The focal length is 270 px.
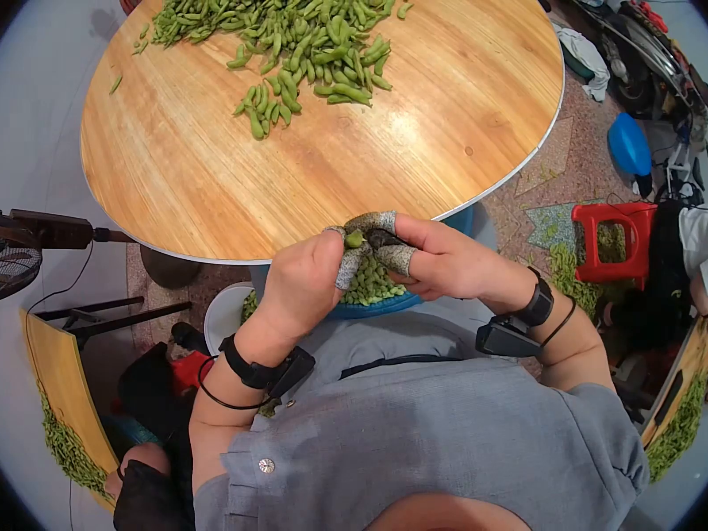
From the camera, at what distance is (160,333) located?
1.124 meters

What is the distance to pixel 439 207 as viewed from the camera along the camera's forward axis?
1.019 ft

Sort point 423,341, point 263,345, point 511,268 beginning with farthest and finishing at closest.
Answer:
point 423,341, point 263,345, point 511,268

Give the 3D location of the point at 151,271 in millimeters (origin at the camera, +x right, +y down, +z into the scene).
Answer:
(-1030, 44, 1099)

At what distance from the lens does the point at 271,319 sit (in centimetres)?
24.6

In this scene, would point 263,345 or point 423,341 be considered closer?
point 263,345

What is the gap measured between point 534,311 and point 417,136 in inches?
9.65

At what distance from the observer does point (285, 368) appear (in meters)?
0.291

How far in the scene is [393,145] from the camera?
307 mm

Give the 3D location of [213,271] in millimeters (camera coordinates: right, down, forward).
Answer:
(-627, 33, 1094)

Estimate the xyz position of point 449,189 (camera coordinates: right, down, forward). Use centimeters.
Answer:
(11.7, -9.2, 30.8)

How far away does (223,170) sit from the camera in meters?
0.312

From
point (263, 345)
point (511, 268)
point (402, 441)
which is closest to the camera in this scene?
point (402, 441)

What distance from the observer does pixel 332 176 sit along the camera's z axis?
31.1 cm

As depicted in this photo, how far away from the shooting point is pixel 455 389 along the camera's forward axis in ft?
0.604

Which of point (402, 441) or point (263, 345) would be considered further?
point (263, 345)

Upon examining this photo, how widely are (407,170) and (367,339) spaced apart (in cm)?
21.3

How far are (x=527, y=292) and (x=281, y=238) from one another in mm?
274

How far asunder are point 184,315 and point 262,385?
3.630 ft

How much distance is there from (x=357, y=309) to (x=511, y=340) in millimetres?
286

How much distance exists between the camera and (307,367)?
0.310m

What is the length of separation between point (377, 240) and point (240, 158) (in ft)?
0.703
